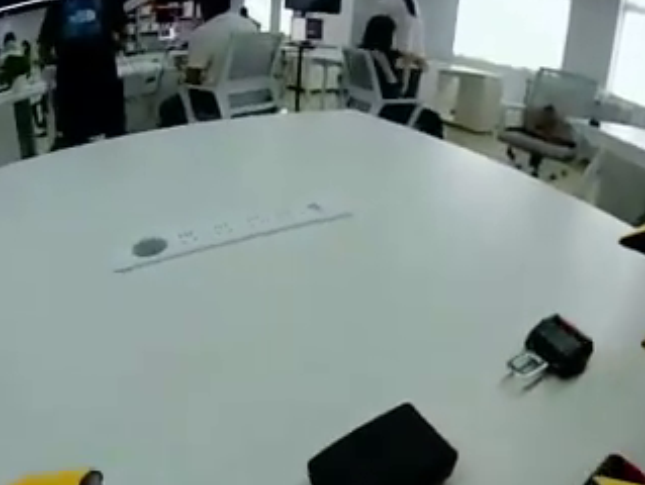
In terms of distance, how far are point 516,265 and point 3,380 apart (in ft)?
1.753

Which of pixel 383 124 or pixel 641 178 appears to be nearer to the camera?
pixel 383 124

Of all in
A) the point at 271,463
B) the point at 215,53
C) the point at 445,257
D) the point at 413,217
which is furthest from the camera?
the point at 215,53

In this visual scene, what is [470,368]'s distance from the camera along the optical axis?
313mm

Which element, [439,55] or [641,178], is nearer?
[641,178]

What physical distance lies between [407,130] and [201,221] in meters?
0.697

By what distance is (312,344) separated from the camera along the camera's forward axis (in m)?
0.334

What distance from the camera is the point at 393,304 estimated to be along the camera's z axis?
387mm

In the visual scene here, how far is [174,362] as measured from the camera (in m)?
0.305

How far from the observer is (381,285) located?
41.3 centimetres

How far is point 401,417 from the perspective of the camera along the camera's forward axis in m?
0.232

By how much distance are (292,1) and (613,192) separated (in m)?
3.676

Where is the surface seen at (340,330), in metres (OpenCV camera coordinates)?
(0.015, 0.073, 0.350)

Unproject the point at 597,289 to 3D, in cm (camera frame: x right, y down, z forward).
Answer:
(32.2, 5.0, 42.5)

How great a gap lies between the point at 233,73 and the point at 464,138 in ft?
7.191

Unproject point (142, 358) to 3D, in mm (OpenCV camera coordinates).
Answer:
(-142, 89, 305)

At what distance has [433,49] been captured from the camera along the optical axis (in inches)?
206.86

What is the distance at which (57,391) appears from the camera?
264 mm

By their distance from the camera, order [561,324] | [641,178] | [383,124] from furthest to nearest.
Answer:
[641,178] > [383,124] > [561,324]

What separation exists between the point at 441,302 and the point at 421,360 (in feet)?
0.290

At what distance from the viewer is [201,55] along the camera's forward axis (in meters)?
2.689

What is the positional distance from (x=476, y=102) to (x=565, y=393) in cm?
408.9

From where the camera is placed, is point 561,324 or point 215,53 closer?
point 561,324
